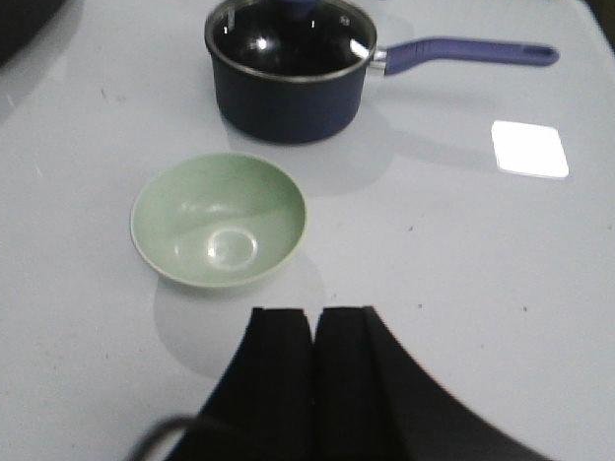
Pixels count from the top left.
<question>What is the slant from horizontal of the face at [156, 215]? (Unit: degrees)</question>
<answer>approx. 79°</answer>
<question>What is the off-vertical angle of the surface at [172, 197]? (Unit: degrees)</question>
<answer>approx. 7°</answer>
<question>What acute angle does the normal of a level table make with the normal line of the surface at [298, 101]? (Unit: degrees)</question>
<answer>approx. 87°</answer>
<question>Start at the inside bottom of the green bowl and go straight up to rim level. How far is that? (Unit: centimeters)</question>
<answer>approx. 4.9 cm</answer>
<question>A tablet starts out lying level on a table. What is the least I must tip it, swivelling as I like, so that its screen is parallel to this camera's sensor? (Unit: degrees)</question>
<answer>approx. 36°</answer>
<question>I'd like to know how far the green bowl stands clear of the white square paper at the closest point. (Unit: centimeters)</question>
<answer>approx. 23.3 cm</answer>
